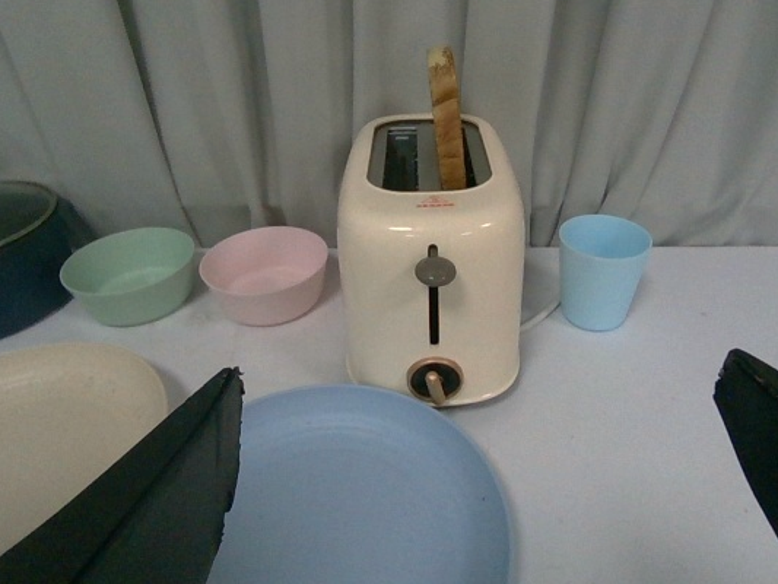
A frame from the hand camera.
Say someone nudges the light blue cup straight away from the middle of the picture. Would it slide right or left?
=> right
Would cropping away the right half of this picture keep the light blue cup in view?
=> no
